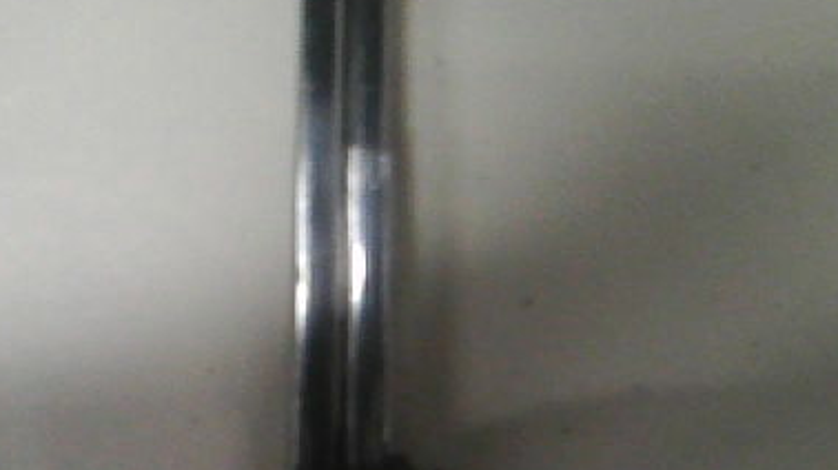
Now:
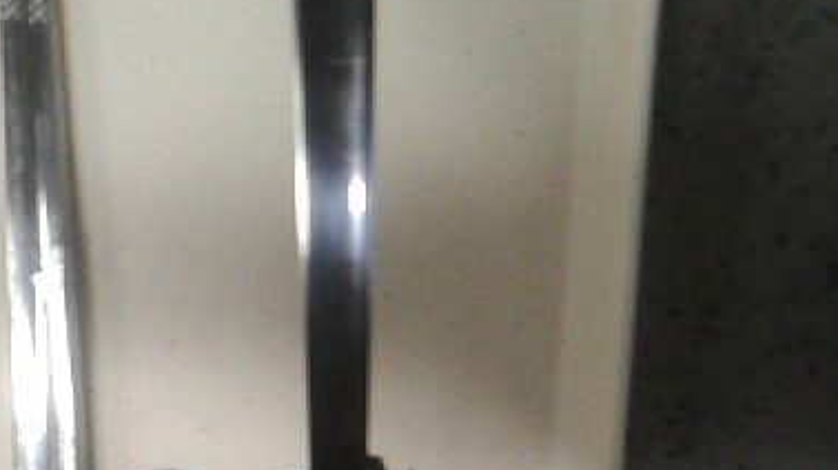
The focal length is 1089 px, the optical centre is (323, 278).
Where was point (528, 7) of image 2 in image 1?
out of view
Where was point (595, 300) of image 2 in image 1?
out of view
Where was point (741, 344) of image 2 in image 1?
out of view
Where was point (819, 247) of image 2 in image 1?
out of view
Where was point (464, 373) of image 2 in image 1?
out of view
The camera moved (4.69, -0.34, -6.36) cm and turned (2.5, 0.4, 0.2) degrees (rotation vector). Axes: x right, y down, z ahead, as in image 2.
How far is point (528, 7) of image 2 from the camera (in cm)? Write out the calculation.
Match in image 1: out of view, so can't triangulate
Depth ~ 17.1 cm
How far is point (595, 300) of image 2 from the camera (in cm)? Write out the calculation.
Match in image 1: out of view, so can't triangulate
Depth ~ 17.3 cm
